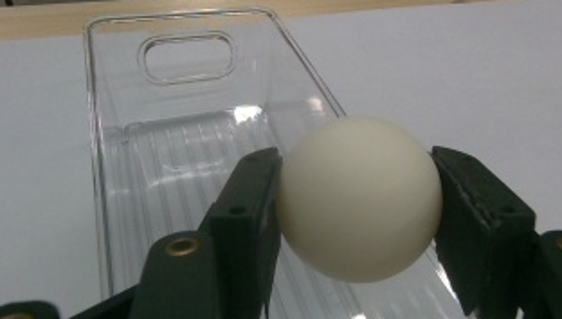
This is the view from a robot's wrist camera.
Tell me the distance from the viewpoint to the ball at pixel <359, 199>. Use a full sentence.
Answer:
The distance between the camera and the ball at pixel <359, 199> comes out to 6.8 cm.
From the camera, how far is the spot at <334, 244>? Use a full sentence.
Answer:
From where the picture was taken, the spot at <334, 244> is about 7.6 cm away.
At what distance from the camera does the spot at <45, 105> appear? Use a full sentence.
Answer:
Measured from the camera, the spot at <45, 105> is 26.9 cm away.
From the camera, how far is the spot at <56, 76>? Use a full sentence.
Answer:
The distance from the camera to the spot at <56, 76> is 29.0 cm.
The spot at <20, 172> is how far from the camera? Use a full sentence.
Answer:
The spot at <20, 172> is at a depth of 23.2 cm.
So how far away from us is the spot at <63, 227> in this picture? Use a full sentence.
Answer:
The scene depth at the spot at <63, 227> is 21.0 cm.
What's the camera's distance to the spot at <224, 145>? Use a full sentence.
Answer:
Measured from the camera, the spot at <224, 145> is 25.4 cm away.
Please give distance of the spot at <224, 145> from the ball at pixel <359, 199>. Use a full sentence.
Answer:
A straight line from the spot at <224, 145> to the ball at pixel <359, 199> would be 19.3 cm long.
